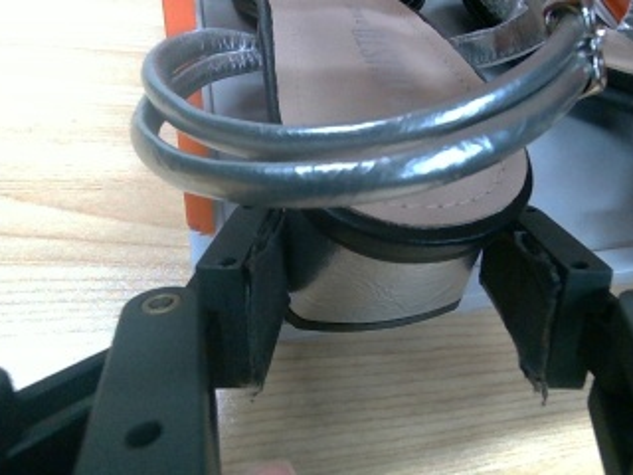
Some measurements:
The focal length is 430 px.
(1) Compute the depth of the point at (616, 280) in camera coordinates. No need to be exact. Answer in a sentence.
Solution: In this image, the depth of the point at (616, 280) is roughly 146 millimeters.
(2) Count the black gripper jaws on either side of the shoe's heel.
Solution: There are two black gripper jaws, one on each side of the heel.
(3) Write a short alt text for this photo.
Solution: A black gripper closes around the heel of a metallic silver sandal above a light wood-grain surface.
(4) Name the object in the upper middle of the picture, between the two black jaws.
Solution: It is a sandal with shiny silver straps and a beige insole.
(5) Guess how far the point at (400, 359) is from the lens. No need to be exact. Answer in a sentence.
Solution: The estimated depth of the point at (400, 359) from the camera is 125 millimeters.
(6) Can you tell me which is farther away, the point at (54, 105) or the point at (222, 40)? Answer in a sentence.
Solution: From the camera's viewpoint, the farther of the point at (54, 105) and the point at (222, 40) is the point at (54, 105).
(7) What's the depth of the point near (622, 198) in this frame? No need to be exact. Answer in a sentence.
Solution: The point near (622, 198) appears at a camera distance of 163 millimeters.
